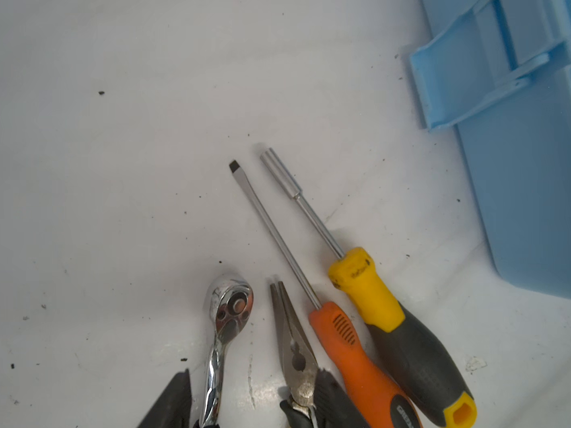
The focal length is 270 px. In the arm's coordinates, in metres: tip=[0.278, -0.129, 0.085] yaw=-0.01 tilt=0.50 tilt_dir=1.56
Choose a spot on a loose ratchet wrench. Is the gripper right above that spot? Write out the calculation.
Loose ratchet wrench: at (227, 318)
Spot straight below the gripper: (251, 326)
Gap right in the image ≈ -0.014 m
Gap up in the image ≈ 0.010 m
Image right, in the arm's axes = (cos(yaw), sin(yaw)) = (cos(-0.01), sin(-0.01)) = (1.000, -0.010)
Image up, in the arm's axes = (-sin(yaw), cos(yaw)) = (0.010, 1.000)
Move = gap right × image right + gap up × image up = -0.014 × (1.000, -0.010) + 0.010 × (0.010, 1.000) = (-0.014, 0.010) m
New position = tip + move = (0.278, -0.129) + (-0.014, 0.010) = (0.264, -0.119) m
Length of the move = √((-0.014)² + 0.010²) = 0.017 m
Lined up (within 0.02 m)? 0.017 < 0.02, so yes
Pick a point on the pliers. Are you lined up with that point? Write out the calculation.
Pliers: at (293, 355)
Spot straight below the gripper: (251, 326)
Gap right in the image ≈ 0.024 m
Gap up in the image ≈ -0.013 m
Image right, in the arm's axes = (cos(yaw), sin(yaw)) = (cos(-0.01), sin(-0.01)) = (1.000, -0.010)
Image up, in the arm's axes = (-sin(yaw), cos(yaw)) = (0.010, 1.000)
Move = gap right × image right + gap up × image up = 0.024 × (1.000, -0.010) + (-0.013) × (0.010, 1.000) = (0.024, -0.013) m
New position = tip + move = (0.278, -0.129) + (0.024, -0.013) = (0.302, -0.142) m
Length of the move = √(0.024² + (-0.013)²) = 0.027 m
Lined up (within 0.02 m)? 0.027 ≥ 0.02, so no
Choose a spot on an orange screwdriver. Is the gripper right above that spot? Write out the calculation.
Orange screwdriver: at (361, 367)
Spot straight below the gripper: (251, 326)
Gap right in the image ≈ 0.060 m
Gap up in the image ≈ -0.015 m
Image right, in the arm's axes = (cos(yaw), sin(yaw)) = (cos(-0.01), sin(-0.01)) = (1.000, -0.010)
Image up, in the arm's axes = (-sin(yaw), cos(yaw)) = (0.010, 1.000)
Move = gap right × image right + gap up × image up = 0.060 × (1.000, -0.010) + (-0.015) × (0.010, 1.000) = (0.060, -0.016) m
New position = tip + move = (0.278, -0.129) + (0.060, -0.016) = (0.338, -0.145) m
Length of the move = √(0.060² + (-0.016)²) = 0.062 m
Lined up (within 0.02 m)? 0.062 ≥ 0.02, so no
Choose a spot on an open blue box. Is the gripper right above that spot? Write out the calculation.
Open blue box: at (541, 188)
Spot straight below the gripper: (251, 326)
Gap right in the image ≈ 0.137 m
Gap up in the image ≈ 0.072 m
Image right, in the arm's axes = (cos(yaw), sin(yaw)) = (cos(-0.01), sin(-0.01)) = (1.000, -0.010)
Image up, in the arm's axes = (-sin(yaw), cos(yaw)) = (0.010, 1.000)
Move = gap right × image right + gap up × image up = 0.137 × (1.000, -0.010) + 0.072 × (0.010, 1.000) = (0.138, 0.071) m
New position = tip + move = (0.278, -0.129) + (0.138, 0.071) = (0.416, -0.058) m
Length of the move = √(0.138² + 0.071²) = 0.155 m
Lined up (within 0.02 m)? 0.155 ≥ 0.02, so no
